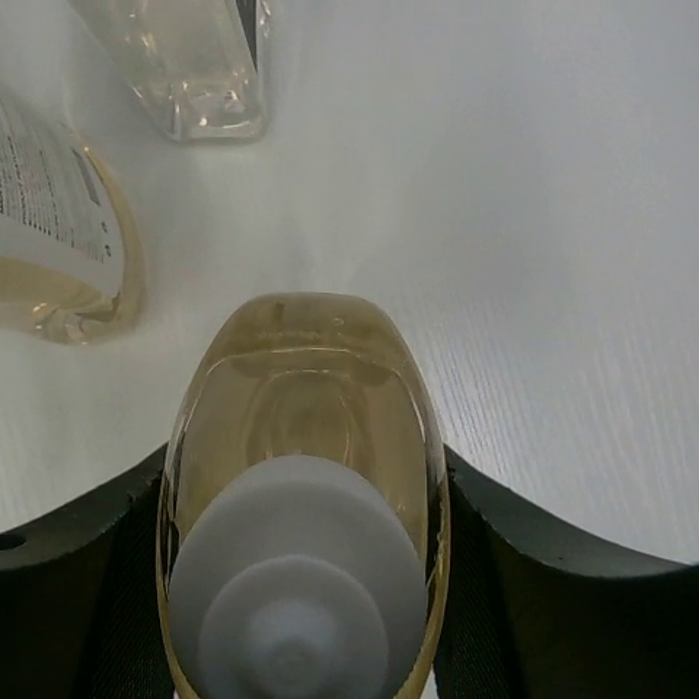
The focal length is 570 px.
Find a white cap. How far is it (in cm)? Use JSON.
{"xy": [299, 589], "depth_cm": 7.2}
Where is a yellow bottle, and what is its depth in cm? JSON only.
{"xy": [306, 501], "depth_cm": 7.9}
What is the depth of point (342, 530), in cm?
7.8
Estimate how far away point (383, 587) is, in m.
0.077
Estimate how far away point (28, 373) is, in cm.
25.2
